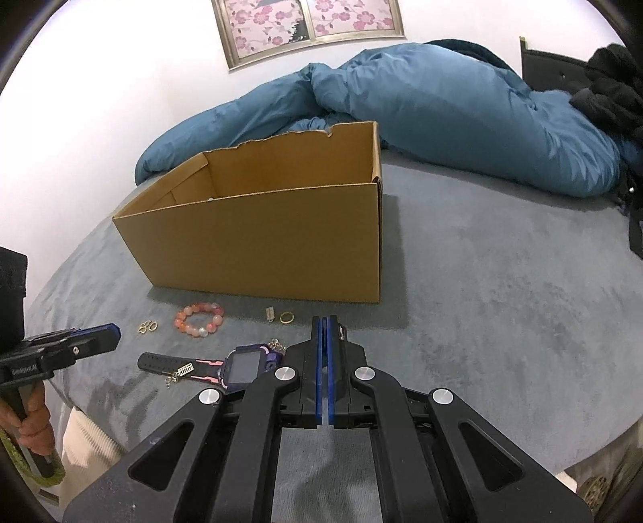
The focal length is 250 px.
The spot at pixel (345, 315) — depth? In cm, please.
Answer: Close to 20.7 centimetres.
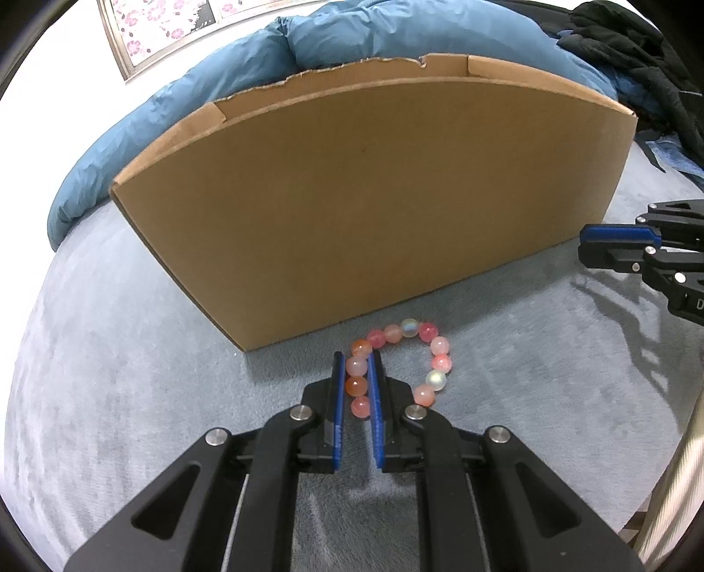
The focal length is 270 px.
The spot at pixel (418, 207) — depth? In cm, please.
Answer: Close to 9.7 centimetres.
